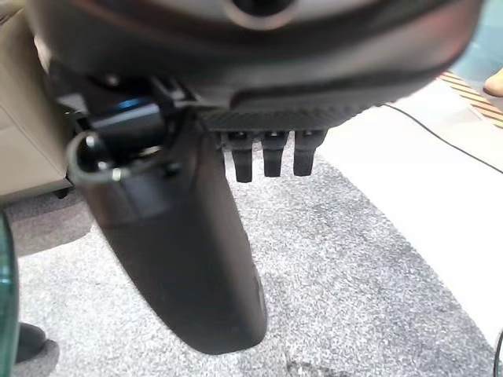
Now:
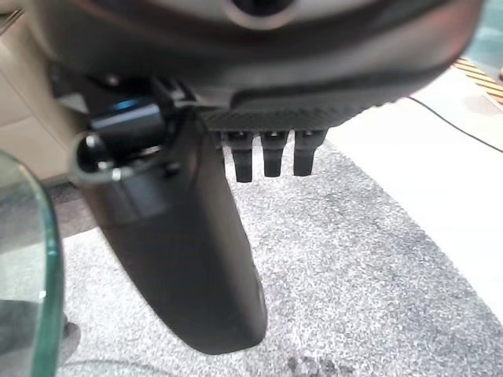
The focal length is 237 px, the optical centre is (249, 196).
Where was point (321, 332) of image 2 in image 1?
[307, 348]
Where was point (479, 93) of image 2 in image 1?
[464, 105]
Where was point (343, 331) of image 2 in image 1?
[328, 347]
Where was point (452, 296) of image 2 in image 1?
[437, 309]
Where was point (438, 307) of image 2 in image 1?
[423, 321]
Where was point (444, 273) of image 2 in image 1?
[429, 286]
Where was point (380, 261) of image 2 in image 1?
[366, 274]
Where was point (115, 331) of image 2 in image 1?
[95, 349]
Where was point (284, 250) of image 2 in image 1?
[271, 263]
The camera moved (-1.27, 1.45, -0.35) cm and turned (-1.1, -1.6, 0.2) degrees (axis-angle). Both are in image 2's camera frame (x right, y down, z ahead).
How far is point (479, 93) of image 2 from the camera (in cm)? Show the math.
In image 1: (464, 105)
Lens distortion: small
Corrected for the turn = (464, 105) rotated by (1.1, 1.6, -0.2) degrees = (478, 96)
Parallax in y = 96 − 93 = 3 px, too small to triangulate
Depth ≈ 76.0 cm
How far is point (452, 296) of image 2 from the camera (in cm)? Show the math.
In image 1: (437, 309)
Lens distortion: small
Corrected for the turn = (437, 309) rotated by (1.1, 1.6, -0.2) degrees = (447, 305)
Parallax in y = 305 − 296 = 9 px, too small to triangulate
Depth ≈ 40.2 cm
